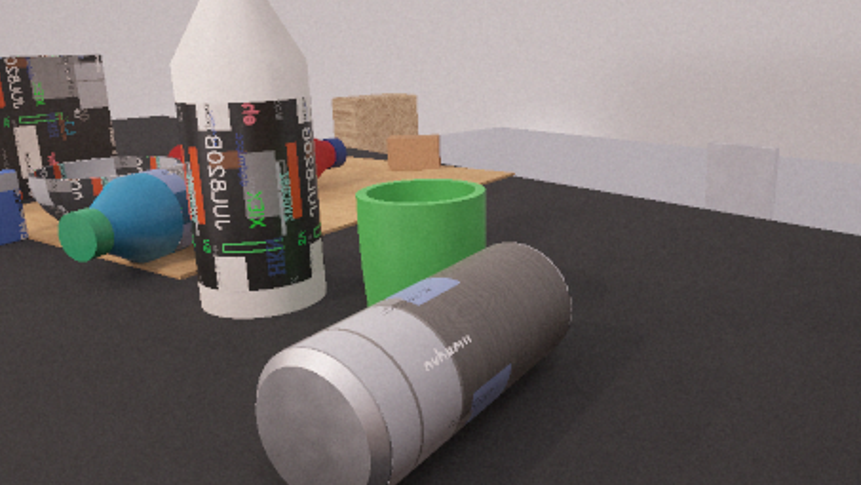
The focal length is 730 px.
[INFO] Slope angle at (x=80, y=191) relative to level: 84 degrees
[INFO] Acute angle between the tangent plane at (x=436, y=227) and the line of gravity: 1 degree
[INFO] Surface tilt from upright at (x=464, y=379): 11 degrees
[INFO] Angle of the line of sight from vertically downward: 74 degrees
